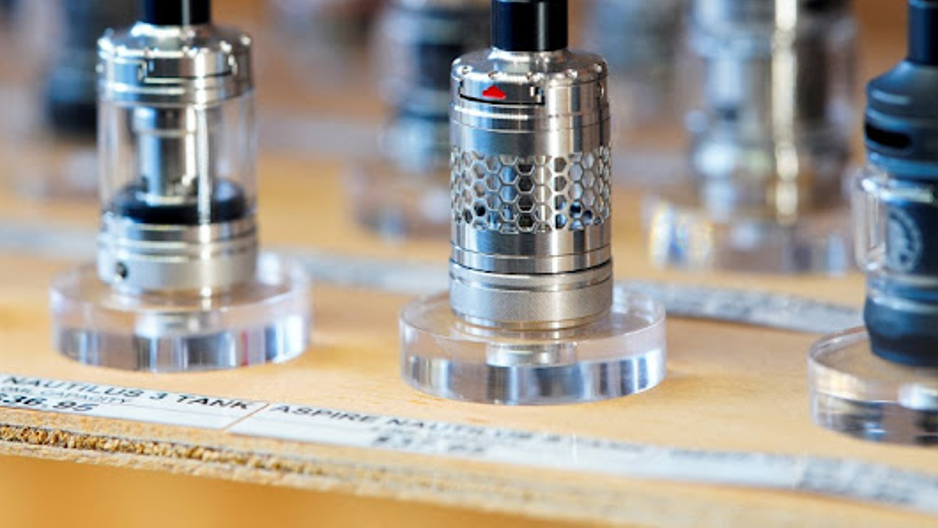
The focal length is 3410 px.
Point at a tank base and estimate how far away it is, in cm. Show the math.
Location: (535, 357)
Endpoints: (404, 357), (666, 353)
Size in the image = √((666 - 404)² + (357 - 353)²) = 262 px
Real size ≈ 3.7 cm
Depth = focal length · real size / size in the image = 3410 · 3.7 / 262 = 48.2 cm
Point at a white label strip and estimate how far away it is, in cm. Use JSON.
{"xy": [57, 397], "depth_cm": 48.9}
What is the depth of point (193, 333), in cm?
50.4
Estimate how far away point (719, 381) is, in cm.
49.2
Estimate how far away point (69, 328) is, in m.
0.512
